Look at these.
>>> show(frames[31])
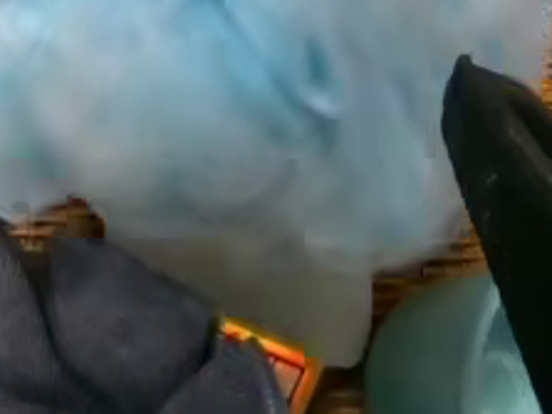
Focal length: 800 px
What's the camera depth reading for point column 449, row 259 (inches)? 11.2
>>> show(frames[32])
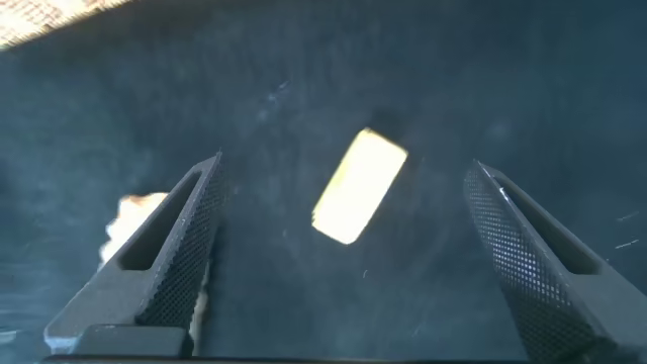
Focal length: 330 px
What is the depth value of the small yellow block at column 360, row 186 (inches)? 7.5
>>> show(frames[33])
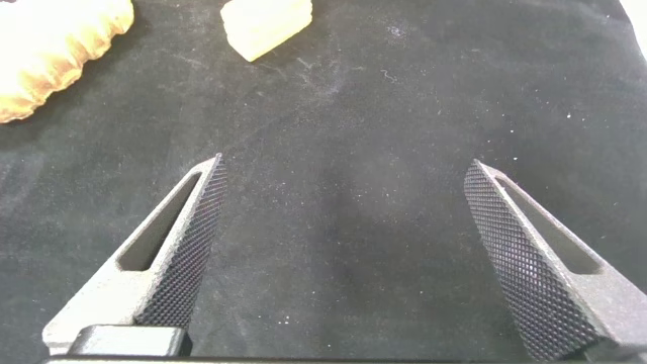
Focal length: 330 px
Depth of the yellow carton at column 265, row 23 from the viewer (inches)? 8.8
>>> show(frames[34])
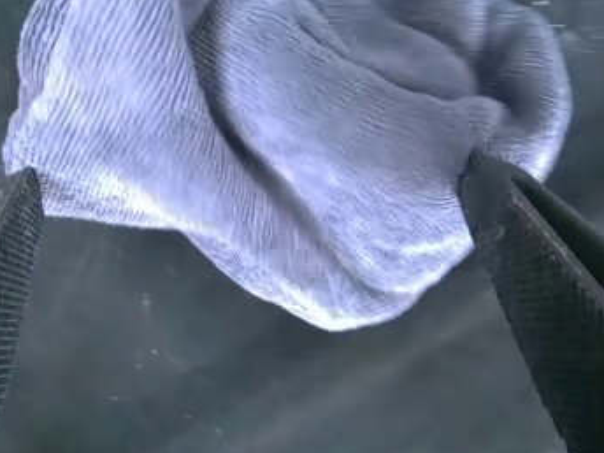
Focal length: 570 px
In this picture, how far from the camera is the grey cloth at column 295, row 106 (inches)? 4.3
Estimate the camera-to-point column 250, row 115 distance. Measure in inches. 4.2
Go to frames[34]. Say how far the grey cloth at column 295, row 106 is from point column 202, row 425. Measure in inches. 5.2
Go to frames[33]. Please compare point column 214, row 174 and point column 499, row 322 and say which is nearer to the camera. point column 214, row 174
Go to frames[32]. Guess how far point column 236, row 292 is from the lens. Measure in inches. 9.6
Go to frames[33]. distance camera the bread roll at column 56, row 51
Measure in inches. 8.6
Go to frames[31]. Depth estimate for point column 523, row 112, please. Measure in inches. 4.3
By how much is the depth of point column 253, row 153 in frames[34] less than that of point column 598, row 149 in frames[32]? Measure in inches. 3.7
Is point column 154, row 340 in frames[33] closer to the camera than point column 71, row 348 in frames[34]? Yes
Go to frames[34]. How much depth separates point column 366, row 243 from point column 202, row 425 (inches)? 2.7
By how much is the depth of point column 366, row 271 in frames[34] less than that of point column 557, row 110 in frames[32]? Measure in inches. 2.6
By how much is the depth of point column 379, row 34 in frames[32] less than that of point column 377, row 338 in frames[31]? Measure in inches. 2.6
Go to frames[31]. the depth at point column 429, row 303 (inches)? 9.1
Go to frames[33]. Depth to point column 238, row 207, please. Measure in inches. 7.9
